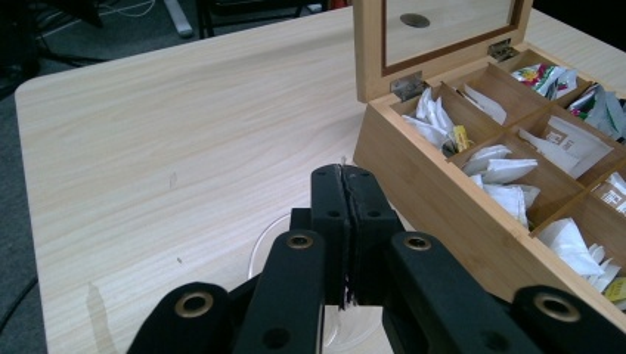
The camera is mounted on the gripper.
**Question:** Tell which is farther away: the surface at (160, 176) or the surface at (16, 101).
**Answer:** The surface at (16, 101)

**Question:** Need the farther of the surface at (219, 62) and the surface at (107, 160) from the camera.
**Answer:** The surface at (219, 62)

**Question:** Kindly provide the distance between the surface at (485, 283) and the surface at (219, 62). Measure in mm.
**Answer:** Approx. 384 millimetres

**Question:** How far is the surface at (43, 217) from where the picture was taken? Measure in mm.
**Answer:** Approx. 264 millimetres

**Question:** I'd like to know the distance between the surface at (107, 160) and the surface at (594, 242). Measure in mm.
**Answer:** Approx. 415 millimetres

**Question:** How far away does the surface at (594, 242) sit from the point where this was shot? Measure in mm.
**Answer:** Approx. 233 millimetres

